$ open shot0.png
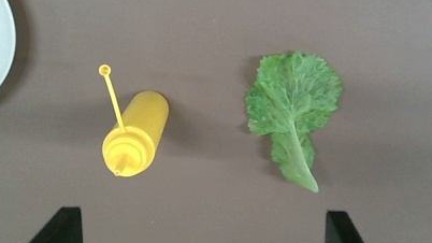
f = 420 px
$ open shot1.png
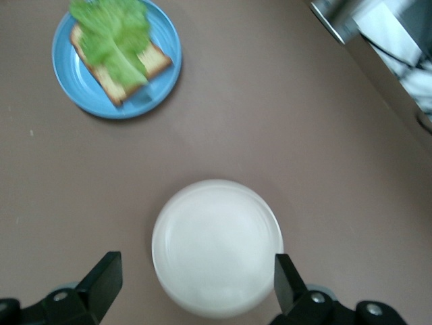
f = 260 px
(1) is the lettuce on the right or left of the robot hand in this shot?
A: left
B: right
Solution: A
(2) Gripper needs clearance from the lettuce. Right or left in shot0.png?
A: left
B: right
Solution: A
